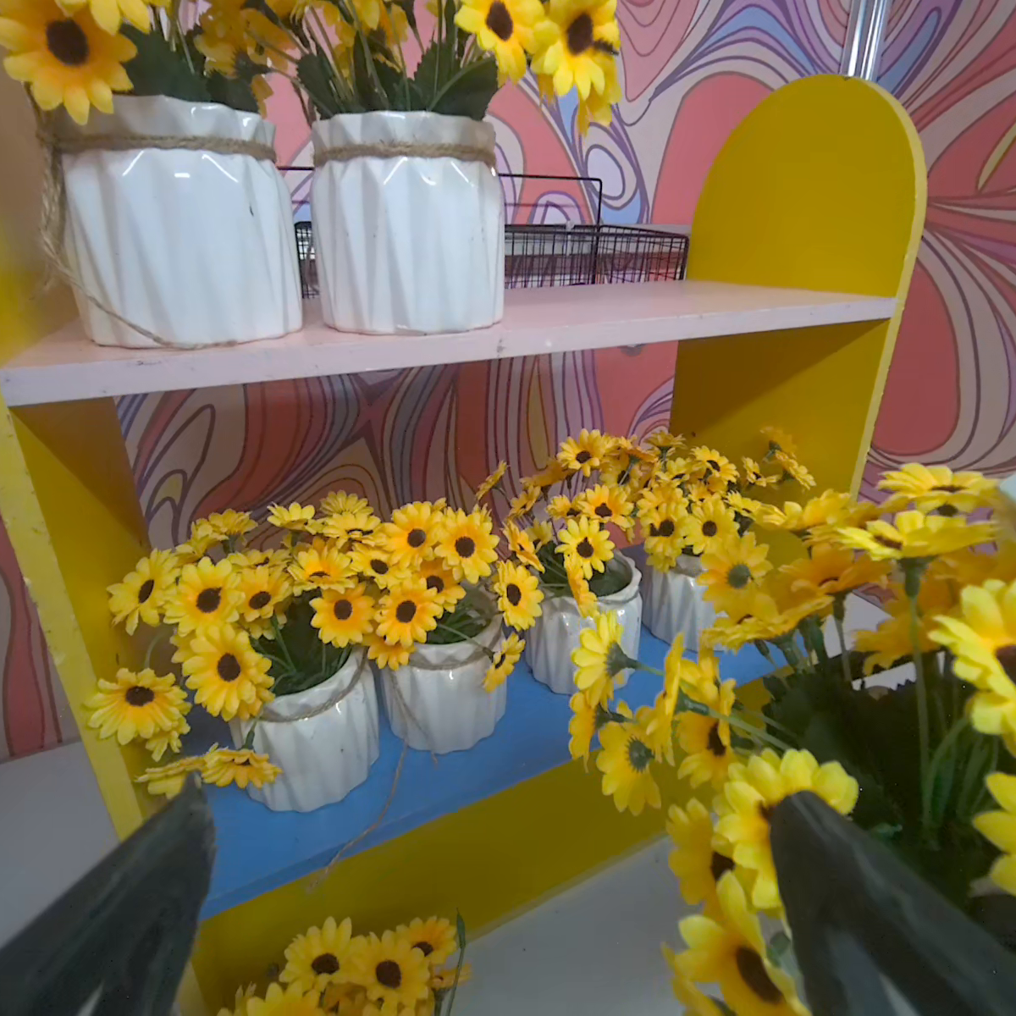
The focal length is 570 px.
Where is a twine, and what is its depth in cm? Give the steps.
Location: (386, 150)
Opposite edges: (313, 154), (494, 154)
Span in the image = 494 - 313 = 181 px
Physical span: about 7.7 cm
Distance from the camera = focal length * physical span / span in the image = 570 * 7.7 / 181 = 24.2 cm
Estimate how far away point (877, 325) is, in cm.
39.5
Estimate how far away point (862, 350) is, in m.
0.409
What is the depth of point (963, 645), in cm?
14.1
